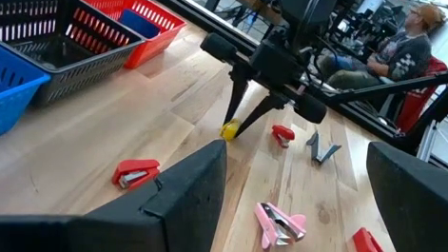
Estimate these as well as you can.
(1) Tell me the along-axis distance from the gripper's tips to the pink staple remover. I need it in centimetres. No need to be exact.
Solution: 16
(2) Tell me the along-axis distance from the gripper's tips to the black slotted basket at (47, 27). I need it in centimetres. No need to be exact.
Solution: 28
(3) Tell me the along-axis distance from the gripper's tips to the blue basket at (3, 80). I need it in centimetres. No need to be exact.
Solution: 15
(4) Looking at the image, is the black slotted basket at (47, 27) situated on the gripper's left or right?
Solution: left
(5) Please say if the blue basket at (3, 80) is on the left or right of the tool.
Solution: left
